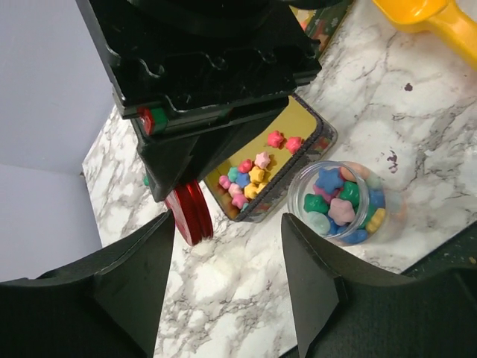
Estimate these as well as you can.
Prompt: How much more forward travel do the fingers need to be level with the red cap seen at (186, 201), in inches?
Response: Approximately 0.4 inches.

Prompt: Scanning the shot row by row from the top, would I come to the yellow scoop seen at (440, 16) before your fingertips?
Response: Yes.

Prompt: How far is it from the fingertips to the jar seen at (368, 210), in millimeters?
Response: About 147 millimeters.

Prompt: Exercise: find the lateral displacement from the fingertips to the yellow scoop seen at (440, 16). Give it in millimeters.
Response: 191 millimeters to the right, more or less.

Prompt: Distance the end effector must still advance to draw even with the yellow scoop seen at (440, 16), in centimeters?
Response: The yellow scoop seen at (440, 16) is 20.7 centimeters ahead.

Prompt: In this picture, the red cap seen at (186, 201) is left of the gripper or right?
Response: Easy: left.

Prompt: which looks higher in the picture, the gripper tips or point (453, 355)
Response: In the picture, the gripper tips appear higher than point (453, 355).

